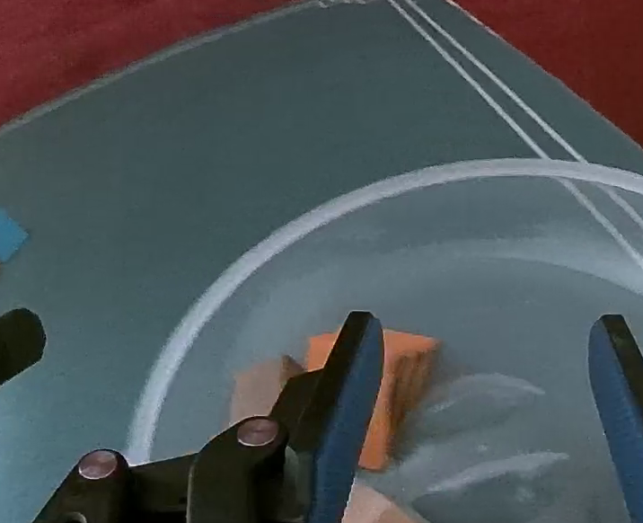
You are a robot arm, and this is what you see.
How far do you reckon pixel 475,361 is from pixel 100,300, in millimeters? 211
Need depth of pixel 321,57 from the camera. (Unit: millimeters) 455
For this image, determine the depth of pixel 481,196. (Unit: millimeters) 220
